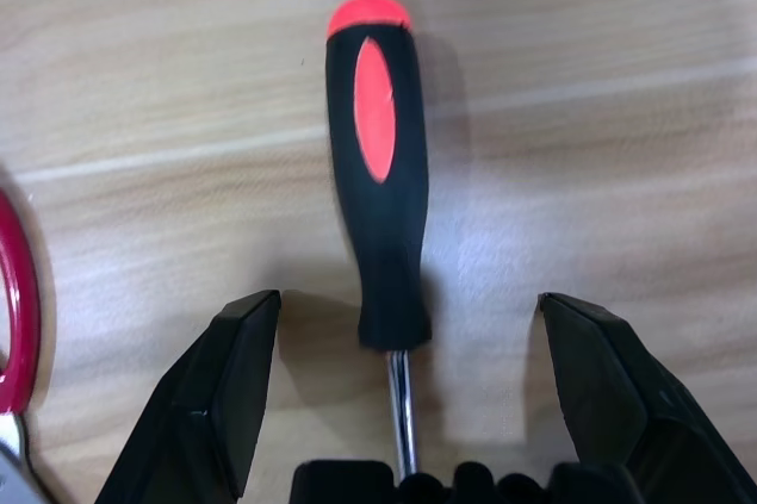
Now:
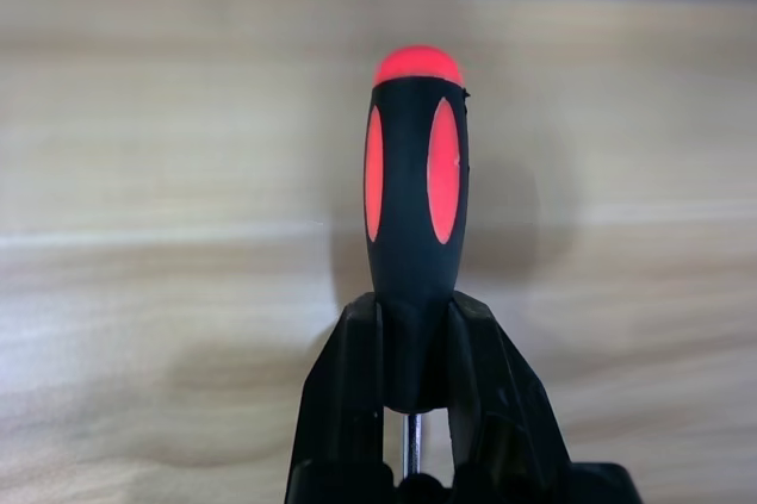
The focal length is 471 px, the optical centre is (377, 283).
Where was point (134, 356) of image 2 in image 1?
[200, 291]
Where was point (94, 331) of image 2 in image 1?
[155, 266]
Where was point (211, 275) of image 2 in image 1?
[274, 190]
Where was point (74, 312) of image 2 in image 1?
[131, 247]
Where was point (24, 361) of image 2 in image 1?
[89, 304]
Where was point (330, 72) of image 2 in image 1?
out of view
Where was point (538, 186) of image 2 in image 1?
[688, 26]
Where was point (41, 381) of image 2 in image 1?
[109, 325]
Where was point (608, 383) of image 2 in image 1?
out of view
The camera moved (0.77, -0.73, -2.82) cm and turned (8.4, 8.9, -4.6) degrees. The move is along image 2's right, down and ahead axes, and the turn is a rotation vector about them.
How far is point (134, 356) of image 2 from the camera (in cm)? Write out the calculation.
Match in image 1: (200, 291)
Lens distortion: small
Without the rotation = (200, 291) rotated by (-8.4, -8.9, 4.6) degrees = (105, 345)
Shift in x = 105 - 134 = -29 px
Pixels from centre = 105 - 377 = -272 px
Depth = (focal length * move right - pixels from centre * move ahead) / shift = (471 * 0.77 - (-272) * (-2.82)) / (-29) = (362.67 - 767.04) / (-29) = -404.37 / (-29) = 13.9 cm
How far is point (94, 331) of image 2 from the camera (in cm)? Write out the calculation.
Match in image 1: (155, 266)
Lens distortion: small
Without the rotation = (155, 266) rotated by (-8.4, -8.9, 4.6) degrees = (56, 314)
Shift in x = 56 - 94 = -38 px
Pixels from centre = 56 - 377 = -321 px
Depth = (focal length * move right - pixels from centre * move ahead) / shift = (471 * 0.77 - (-321) * (-2.82)) / (-38) = (362.67 - 905.22) / (-38) = -542.55 / (-38) = 14.3 cm
